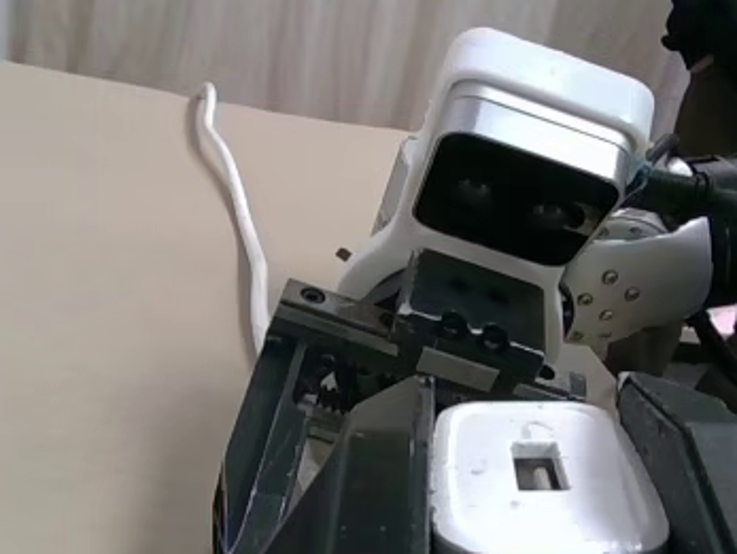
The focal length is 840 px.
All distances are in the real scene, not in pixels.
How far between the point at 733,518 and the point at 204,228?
0.353 metres

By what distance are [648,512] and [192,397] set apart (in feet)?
0.689

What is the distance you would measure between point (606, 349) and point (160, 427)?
0.159 m

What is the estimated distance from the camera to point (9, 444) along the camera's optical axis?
0.760 ft

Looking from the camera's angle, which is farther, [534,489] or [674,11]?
[674,11]

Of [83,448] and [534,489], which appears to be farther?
[83,448]

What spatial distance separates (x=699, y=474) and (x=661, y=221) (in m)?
0.219

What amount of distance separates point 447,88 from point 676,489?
0.398 feet

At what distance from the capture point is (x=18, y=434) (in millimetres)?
236

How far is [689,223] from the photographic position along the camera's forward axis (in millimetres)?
280

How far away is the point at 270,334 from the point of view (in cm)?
19.0

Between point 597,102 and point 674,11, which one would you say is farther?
point 674,11

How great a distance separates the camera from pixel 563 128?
175 mm

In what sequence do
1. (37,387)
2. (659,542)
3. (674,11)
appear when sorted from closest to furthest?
(659,542)
(37,387)
(674,11)

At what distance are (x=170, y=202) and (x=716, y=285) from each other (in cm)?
25.9

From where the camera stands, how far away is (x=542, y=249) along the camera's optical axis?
0.190 metres

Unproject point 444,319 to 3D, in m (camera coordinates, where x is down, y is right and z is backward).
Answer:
(0.010, 0.017, -0.185)

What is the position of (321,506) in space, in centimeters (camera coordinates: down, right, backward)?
(2.0, -0.4, -7.1)

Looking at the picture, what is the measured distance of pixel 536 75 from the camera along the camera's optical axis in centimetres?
17.8

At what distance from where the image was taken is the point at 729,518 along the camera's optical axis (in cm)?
6.4

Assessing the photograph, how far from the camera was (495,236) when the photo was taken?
19.0 centimetres

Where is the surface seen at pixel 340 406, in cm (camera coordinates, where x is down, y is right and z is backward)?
(2.9, -0.6, -18.7)

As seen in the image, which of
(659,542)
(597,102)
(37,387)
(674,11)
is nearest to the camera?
(659,542)
